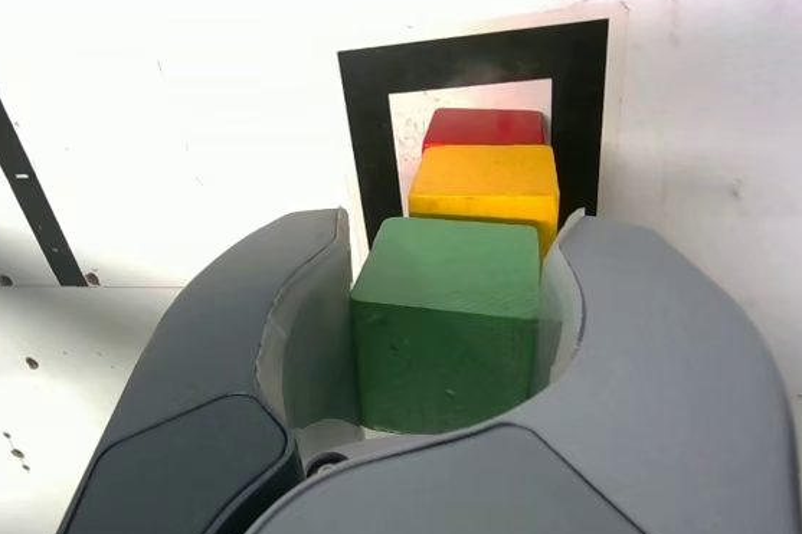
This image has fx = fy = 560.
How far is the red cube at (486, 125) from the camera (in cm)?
20.5
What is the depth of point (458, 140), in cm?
19.0
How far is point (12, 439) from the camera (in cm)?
43.1
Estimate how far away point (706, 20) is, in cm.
18.4
